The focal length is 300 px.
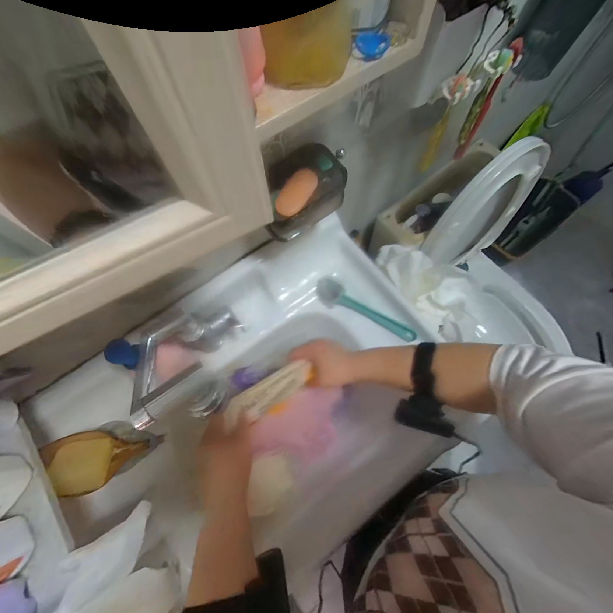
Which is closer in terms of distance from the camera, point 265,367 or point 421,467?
point 421,467

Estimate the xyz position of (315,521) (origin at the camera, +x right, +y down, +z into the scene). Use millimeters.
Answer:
(17, 414, 571)

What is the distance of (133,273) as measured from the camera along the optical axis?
0.20 m

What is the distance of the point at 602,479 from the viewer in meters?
0.20

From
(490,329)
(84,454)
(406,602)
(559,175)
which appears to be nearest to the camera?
(406,602)

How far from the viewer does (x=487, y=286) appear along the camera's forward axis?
1.09m

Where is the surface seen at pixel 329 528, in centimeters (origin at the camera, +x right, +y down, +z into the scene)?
(4.5, 42.2, 56.3)

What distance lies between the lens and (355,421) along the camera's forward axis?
59.0 centimetres

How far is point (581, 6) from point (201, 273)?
63.8 centimetres

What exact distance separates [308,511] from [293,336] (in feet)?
1.12

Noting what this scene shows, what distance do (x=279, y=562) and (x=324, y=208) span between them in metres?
0.46

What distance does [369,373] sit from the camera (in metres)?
0.42

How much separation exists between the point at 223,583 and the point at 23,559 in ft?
0.75

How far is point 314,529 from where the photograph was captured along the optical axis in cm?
56.6

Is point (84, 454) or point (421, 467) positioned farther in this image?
point (421, 467)

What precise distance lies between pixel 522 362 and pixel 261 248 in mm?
427

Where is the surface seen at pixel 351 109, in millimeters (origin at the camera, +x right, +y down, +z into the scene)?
(67, -291, 437)

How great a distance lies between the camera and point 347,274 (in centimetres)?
62.1

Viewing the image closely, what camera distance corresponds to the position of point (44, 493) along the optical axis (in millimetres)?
355

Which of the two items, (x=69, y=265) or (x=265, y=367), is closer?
(x=69, y=265)

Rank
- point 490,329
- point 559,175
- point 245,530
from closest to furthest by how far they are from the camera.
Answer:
point 245,530, point 490,329, point 559,175

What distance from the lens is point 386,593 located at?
240 millimetres

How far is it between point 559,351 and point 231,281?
1.07 m
